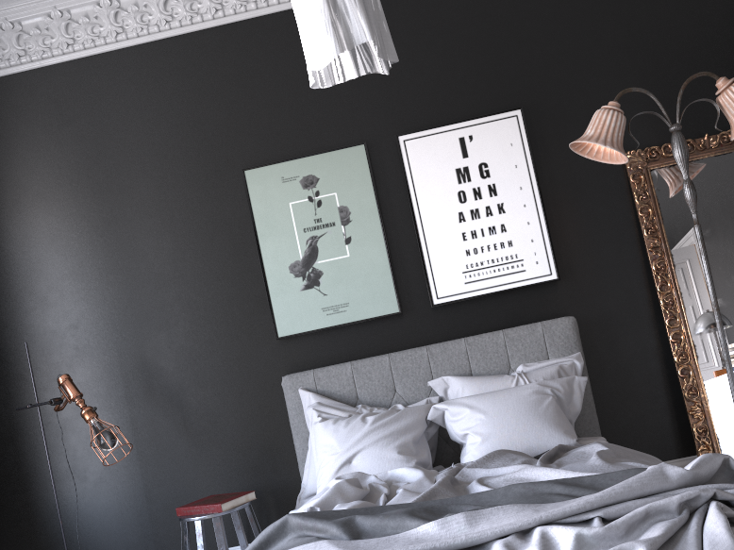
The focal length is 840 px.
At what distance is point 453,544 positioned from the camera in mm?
2638

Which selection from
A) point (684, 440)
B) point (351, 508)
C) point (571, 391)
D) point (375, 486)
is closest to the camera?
point (351, 508)

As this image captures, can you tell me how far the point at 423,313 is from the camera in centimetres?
511

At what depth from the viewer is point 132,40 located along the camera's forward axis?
533cm

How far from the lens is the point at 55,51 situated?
211 inches

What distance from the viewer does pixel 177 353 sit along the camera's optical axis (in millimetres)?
5205

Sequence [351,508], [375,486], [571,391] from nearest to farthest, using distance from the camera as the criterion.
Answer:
1. [351,508]
2. [375,486]
3. [571,391]

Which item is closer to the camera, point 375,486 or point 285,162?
point 375,486

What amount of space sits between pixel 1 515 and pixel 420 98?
3692mm

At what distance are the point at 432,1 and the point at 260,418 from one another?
9.13 feet

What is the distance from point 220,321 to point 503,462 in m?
2.14

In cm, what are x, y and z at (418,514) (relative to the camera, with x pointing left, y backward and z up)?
(-18, -293, -85)

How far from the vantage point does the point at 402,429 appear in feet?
14.6

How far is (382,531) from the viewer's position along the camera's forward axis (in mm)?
2909

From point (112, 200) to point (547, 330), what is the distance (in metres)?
2.80

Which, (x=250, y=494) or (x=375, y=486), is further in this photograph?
(x=250, y=494)

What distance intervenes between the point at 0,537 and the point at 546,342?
3592 mm

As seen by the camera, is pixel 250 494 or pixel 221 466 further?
pixel 221 466

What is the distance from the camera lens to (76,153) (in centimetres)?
534

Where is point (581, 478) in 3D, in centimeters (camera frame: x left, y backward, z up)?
(-79, -302, -75)

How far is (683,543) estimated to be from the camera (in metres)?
2.37

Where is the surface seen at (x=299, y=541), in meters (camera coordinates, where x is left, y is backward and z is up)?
(0.24, -2.97, -0.96)

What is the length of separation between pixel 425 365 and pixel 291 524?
6.61 ft
